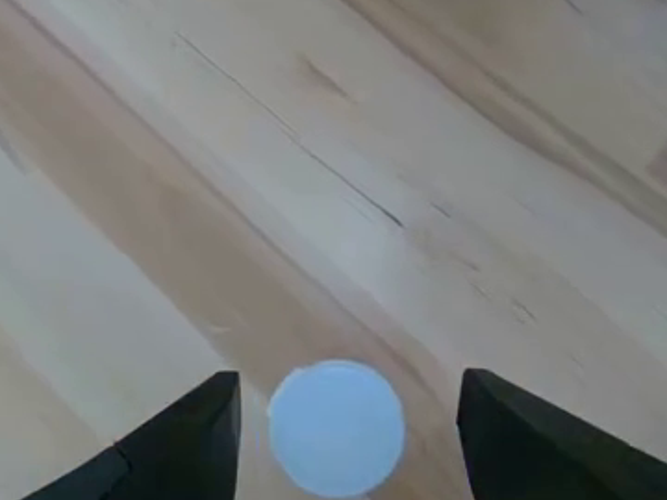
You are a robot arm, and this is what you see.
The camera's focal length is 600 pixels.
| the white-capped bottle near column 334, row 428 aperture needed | 26 mm |
